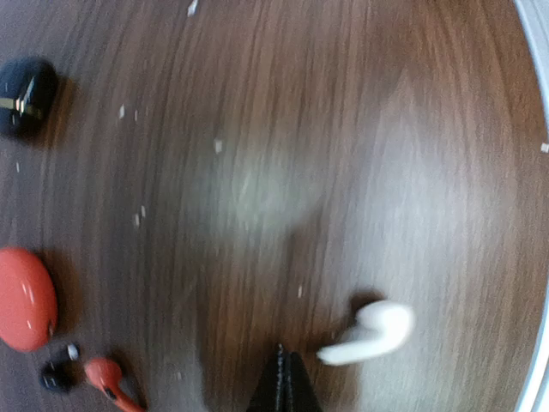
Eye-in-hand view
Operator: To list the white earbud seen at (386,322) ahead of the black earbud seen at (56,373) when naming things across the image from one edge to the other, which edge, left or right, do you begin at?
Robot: Right
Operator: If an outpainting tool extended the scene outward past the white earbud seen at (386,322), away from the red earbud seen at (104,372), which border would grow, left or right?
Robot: Right
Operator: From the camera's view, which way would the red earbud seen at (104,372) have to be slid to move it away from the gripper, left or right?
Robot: Left
